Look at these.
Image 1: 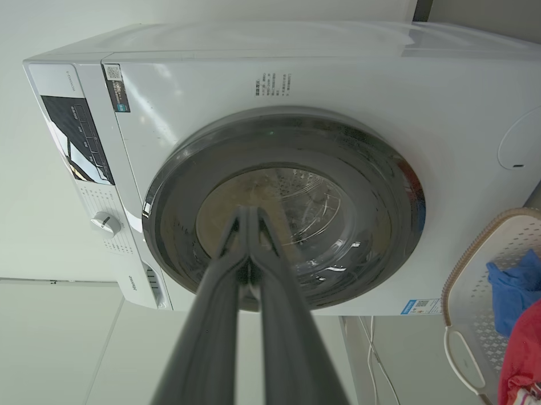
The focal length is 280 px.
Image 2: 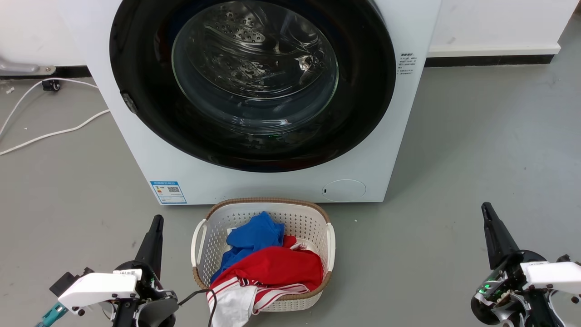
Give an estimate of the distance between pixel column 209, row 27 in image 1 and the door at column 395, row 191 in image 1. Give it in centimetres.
56.5
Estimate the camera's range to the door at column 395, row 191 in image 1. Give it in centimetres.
43.4
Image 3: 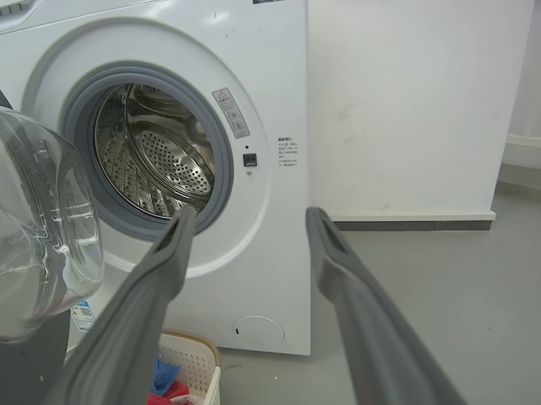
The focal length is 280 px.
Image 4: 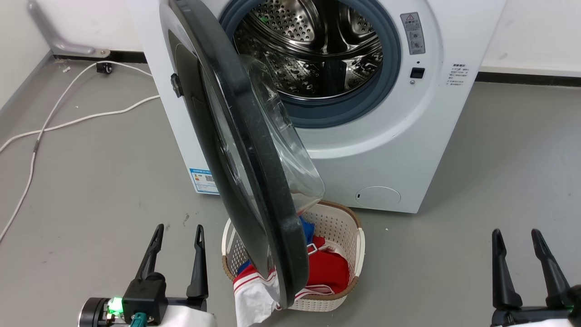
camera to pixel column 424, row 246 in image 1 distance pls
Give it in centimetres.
58.4
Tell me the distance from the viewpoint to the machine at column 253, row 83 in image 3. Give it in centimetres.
40.1
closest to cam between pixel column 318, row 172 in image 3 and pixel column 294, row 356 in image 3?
pixel column 294, row 356 in image 3
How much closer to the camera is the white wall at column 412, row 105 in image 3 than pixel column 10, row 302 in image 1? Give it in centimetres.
44.2
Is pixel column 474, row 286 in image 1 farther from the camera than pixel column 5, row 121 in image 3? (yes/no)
Yes
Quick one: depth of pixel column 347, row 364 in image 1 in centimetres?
130.4
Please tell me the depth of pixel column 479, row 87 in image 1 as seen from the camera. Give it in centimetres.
39.5
